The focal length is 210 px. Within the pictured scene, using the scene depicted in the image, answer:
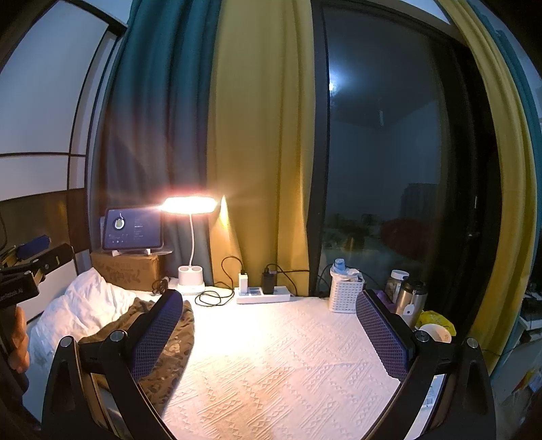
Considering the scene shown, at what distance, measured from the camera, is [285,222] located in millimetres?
647

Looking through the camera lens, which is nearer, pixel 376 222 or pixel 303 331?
pixel 303 331

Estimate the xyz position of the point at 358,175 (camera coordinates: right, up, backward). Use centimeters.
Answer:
(31.5, 16.2, -68.9)

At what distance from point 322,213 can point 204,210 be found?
15.35 inches

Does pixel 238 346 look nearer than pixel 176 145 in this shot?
Yes

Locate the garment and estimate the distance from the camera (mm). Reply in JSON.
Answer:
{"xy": [169, 352], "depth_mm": 370}

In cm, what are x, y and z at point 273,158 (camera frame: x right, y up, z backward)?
(0.7, 18.3, -59.7)

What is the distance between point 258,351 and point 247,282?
30.0 centimetres

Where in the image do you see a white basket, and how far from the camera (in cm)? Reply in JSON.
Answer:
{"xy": [346, 293], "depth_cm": 58.3}

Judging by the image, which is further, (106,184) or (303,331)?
(106,184)

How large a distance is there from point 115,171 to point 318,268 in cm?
87.8

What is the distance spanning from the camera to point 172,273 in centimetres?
72.9

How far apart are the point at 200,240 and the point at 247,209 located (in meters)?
0.204

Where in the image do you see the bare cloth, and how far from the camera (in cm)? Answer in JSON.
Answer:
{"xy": [278, 366], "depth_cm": 38.4}

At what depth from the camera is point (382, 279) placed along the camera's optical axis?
30.25 inches

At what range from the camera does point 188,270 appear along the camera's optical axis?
0.685m

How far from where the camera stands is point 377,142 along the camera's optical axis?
25.87 inches

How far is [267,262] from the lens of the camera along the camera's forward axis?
2.304ft

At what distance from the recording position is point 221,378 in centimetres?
34.7

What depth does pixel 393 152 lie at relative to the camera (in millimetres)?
671
